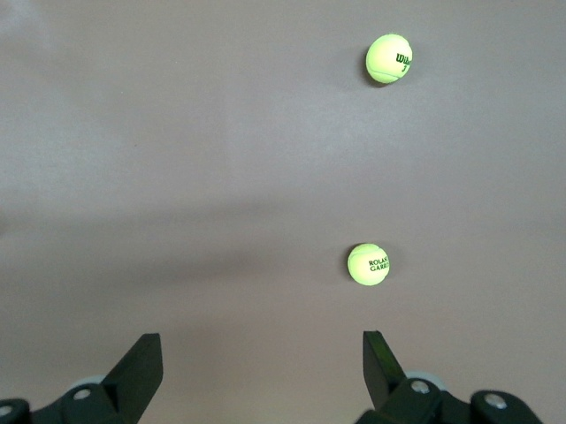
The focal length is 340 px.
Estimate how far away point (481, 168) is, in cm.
57.1
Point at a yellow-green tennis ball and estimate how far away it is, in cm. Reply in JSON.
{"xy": [390, 53], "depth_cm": 48.6}
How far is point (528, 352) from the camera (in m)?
0.621
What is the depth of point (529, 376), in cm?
62.8
